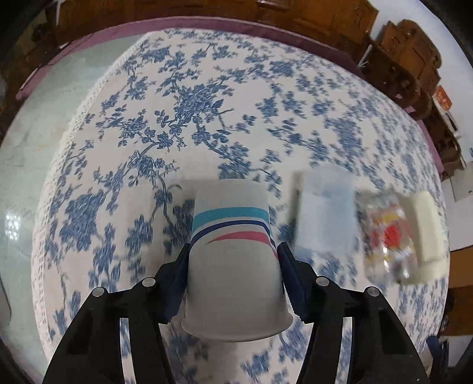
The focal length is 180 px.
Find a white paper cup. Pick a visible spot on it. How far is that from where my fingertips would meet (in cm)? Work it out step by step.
Where the fingertips would meet: pixel (235, 248), depth ≈ 13.1 cm
White paper cup: pixel (235, 300), depth ≈ 7.6 cm
Forward = object depth - fingertip depth = 7.6 - 13.1 = -5.5 cm
Right of the fingertips ≈ 0.0 cm
Down from the fingertips ≈ 1.2 cm
Straight-line distance = √(forward² + right² + down²) = √((-5.5)² + 0.0² + 1.2²) = 5.6 cm
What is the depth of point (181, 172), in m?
0.17
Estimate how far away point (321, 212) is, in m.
0.19
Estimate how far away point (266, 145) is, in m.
0.20
